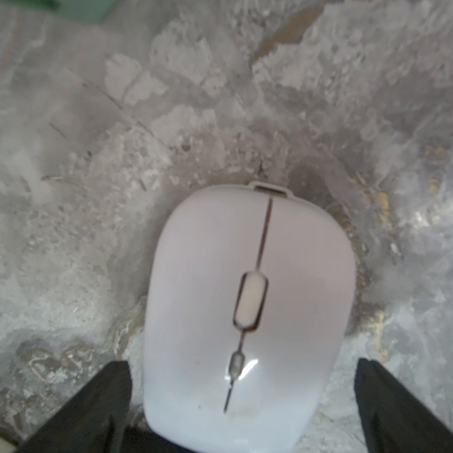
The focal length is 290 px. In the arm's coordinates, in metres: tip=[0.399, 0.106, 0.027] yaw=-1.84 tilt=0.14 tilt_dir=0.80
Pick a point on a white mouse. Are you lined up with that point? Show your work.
White mouse: at (246, 324)
Going straight down, the gripper lands at: (246, 376)
Error right in the picture ≈ 0.001 m
Error up in the picture ≈ 0.028 m
Picture right, in the arm's axes = (cos(yaw), sin(yaw)) = (cos(-1.84), sin(-1.84)) = (-0.266, -0.964)
Picture up, in the arm's axes = (-sin(yaw), cos(yaw)) = (0.964, -0.266)
Move = error right × picture right + error up × picture up = 0.001 × (-0.266, -0.964) + 0.028 × (0.964, -0.266) = (0.027, -0.008) m
Target = tip + move = (0.399, 0.106) + (0.027, -0.008) = (0.426, 0.098) m
Distance to move = √(0.027² + (-0.008)²) = 0.028 m
Lined up (within 0.02 m)? 0.028 ≥ 0.02, so no
